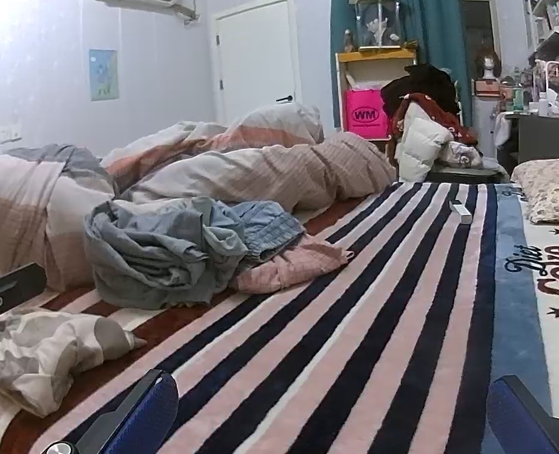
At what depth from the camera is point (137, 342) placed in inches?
18.21

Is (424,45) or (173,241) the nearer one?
(173,241)

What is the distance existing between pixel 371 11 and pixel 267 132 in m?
2.21

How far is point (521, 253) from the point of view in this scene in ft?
1.99

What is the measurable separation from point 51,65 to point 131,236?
239.5 cm

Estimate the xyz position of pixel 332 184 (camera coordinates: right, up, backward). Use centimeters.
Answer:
(14.6, 11.9, -104.1)

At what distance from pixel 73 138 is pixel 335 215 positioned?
222.0cm

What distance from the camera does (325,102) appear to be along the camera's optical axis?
10.473 feet

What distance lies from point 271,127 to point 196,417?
86.4 cm

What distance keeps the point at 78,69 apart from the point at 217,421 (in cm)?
281.6

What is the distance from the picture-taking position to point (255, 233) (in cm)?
66.0

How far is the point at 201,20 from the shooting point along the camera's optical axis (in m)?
3.39

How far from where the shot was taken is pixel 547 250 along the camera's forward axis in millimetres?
596

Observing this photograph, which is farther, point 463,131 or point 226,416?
point 463,131

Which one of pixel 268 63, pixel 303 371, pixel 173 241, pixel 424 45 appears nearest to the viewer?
pixel 303 371

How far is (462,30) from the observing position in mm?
2370

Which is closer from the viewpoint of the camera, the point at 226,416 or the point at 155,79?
the point at 226,416

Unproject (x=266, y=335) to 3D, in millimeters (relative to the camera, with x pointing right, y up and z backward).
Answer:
(-18, -140, -472)

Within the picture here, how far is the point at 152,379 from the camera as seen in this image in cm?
10.0

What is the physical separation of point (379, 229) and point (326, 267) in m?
0.29

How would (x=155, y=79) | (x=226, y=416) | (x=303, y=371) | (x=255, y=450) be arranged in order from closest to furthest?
(x=255, y=450) < (x=226, y=416) < (x=303, y=371) < (x=155, y=79)

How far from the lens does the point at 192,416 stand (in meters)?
0.33

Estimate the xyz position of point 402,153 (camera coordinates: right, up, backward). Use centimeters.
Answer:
(69.7, 43.7, -204.8)
